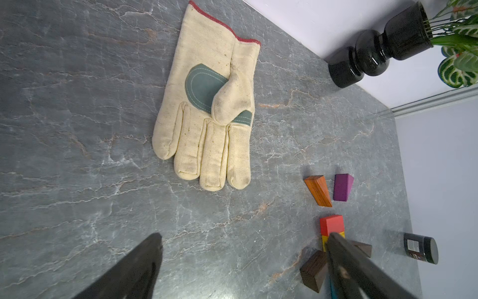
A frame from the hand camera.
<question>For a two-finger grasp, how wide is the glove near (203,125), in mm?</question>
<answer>That'd be about 133 mm.</answer>
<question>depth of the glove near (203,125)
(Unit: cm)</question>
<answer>The glove near (203,125) sits about 23 cm away.</answer>
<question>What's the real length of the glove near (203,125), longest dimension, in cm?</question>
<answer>About 23 cm, I think.</answer>
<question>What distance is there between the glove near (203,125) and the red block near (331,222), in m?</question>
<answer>About 0.31 m.</answer>
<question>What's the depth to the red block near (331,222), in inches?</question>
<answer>I'd say 13 in.</answer>
